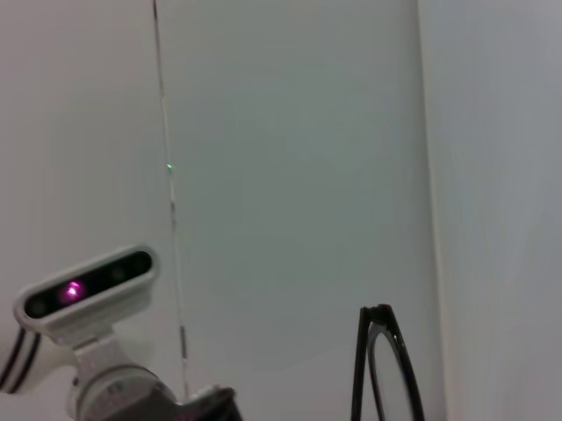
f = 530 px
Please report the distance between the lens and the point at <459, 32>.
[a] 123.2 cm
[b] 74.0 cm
b
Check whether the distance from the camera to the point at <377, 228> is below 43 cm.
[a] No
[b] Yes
a
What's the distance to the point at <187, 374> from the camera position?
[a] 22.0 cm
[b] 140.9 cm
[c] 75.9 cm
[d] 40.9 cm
c
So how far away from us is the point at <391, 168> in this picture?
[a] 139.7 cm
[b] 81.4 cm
b
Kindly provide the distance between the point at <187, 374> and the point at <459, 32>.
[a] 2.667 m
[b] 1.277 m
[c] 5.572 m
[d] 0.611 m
d
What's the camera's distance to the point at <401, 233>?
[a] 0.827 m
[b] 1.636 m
a
